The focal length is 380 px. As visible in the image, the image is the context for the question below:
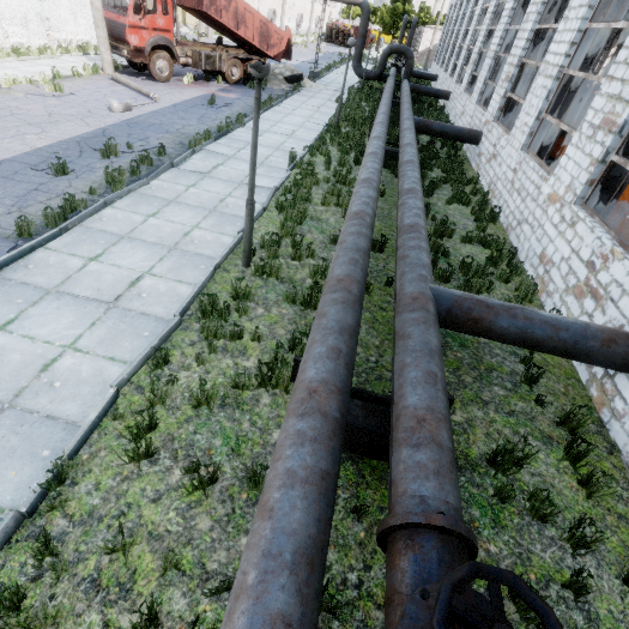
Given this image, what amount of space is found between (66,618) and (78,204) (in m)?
7.46

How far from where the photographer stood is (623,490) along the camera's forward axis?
486 centimetres

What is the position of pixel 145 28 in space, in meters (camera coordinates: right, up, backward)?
(-7.80, 13.21, -17.52)

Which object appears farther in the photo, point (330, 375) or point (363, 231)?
point (363, 231)

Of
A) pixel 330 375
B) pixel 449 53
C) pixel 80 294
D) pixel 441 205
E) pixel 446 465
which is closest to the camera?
pixel 446 465

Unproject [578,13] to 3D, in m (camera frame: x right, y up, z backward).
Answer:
(6.77, 7.73, -9.92)

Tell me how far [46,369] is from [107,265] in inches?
96.7

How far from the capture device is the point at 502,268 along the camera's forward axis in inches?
334

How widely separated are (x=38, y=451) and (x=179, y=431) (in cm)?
140

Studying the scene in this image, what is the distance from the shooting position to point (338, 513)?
4.03m

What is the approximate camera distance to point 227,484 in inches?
160

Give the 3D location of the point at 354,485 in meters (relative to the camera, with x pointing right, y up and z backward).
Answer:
(0.44, -1.91, -4.30)

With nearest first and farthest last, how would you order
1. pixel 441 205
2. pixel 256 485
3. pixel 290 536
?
pixel 290 536, pixel 256 485, pixel 441 205

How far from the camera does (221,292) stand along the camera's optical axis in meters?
6.63

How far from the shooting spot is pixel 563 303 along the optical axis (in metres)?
7.44

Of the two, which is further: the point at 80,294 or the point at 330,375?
the point at 80,294

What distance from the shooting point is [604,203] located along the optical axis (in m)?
8.40

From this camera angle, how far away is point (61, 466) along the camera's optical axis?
365 cm

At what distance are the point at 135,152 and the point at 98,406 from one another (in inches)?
369

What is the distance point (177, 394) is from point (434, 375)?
3115 mm

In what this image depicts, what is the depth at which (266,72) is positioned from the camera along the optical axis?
537 cm

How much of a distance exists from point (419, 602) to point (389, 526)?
0.65 metres

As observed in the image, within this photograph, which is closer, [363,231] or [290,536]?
[290,536]
